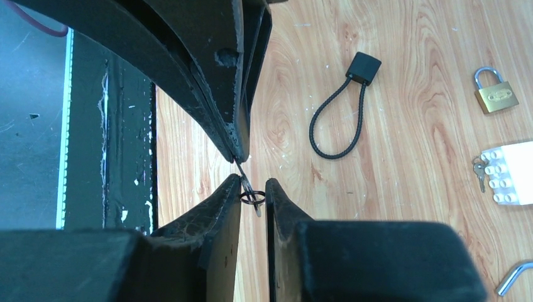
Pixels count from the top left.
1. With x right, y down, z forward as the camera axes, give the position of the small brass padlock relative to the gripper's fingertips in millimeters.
[286, -80, 171]
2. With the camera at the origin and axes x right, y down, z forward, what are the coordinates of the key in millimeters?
[255, 20, 317]
